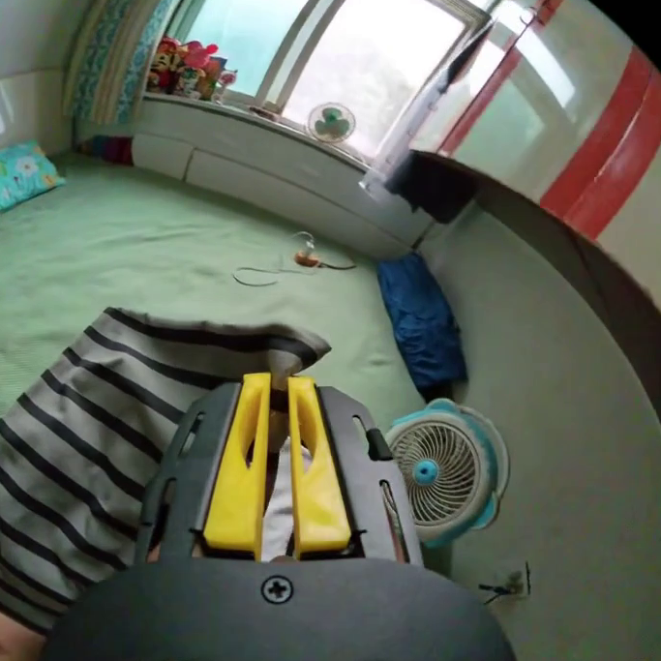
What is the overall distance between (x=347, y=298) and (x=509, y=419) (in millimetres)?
865

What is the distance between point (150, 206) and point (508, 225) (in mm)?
1707

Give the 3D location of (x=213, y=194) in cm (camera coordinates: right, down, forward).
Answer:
(-68.6, -87.9, 150.4)

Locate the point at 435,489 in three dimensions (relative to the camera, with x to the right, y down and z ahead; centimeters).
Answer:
(25.5, 34.6, 53.1)

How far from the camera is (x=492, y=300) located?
1.120m

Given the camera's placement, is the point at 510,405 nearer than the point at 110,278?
No

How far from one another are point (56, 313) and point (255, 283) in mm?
721

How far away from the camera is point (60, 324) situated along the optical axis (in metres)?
0.505

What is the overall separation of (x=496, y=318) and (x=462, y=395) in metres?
0.356

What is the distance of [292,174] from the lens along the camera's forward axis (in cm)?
153.2

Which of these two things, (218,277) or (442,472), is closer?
(442,472)

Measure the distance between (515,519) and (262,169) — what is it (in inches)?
79.23

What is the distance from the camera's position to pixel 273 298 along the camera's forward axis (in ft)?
3.407

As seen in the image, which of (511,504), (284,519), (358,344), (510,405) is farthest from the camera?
(358,344)

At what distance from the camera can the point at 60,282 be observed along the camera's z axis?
0.584 metres

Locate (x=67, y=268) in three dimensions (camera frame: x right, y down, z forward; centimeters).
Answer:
(-85.4, -26.0, 62.8)

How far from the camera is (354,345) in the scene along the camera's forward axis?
42.29 inches

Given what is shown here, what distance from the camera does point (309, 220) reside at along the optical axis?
5.636 ft

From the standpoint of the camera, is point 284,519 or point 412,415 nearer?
point 284,519

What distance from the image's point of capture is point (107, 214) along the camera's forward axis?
3.018 ft

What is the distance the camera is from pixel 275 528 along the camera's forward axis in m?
0.410

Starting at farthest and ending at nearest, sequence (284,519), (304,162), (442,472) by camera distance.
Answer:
(304,162) > (442,472) > (284,519)

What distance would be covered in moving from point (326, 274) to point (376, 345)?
46.4cm
